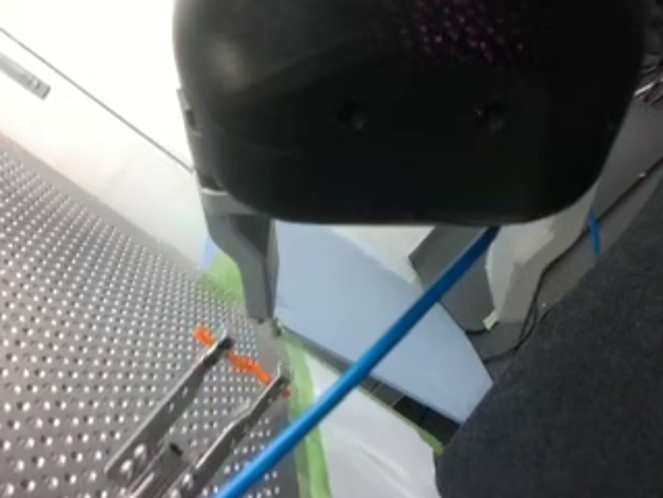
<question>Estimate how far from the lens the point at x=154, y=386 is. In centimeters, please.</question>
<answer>About 50.3 cm.</answer>
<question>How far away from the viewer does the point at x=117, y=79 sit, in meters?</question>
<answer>About 1.205 m.</answer>
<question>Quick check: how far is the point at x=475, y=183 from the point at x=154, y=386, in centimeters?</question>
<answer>About 46.2 cm.</answer>
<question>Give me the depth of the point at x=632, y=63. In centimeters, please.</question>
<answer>About 8.0 cm.</answer>
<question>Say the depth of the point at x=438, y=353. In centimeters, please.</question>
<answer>About 120.5 cm.</answer>
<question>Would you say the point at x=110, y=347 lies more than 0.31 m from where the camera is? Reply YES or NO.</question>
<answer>YES.</answer>
